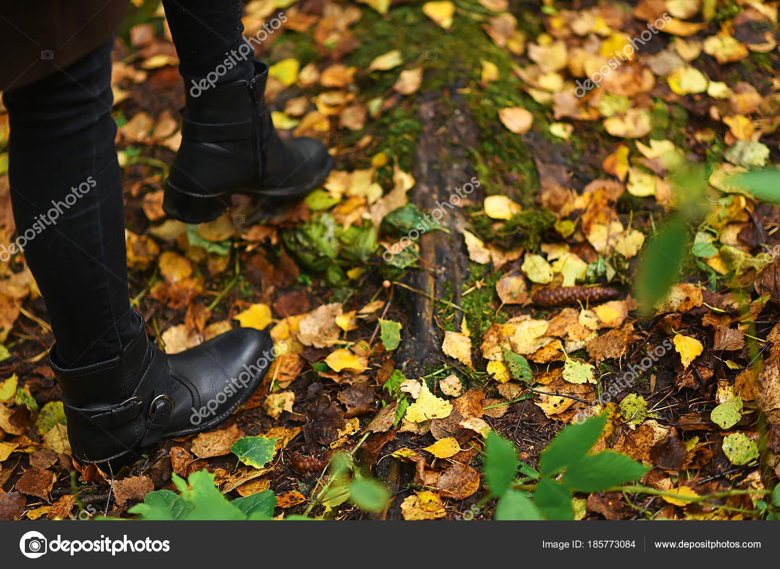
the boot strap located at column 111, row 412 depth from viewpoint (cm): 83
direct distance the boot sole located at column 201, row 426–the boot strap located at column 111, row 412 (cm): 13
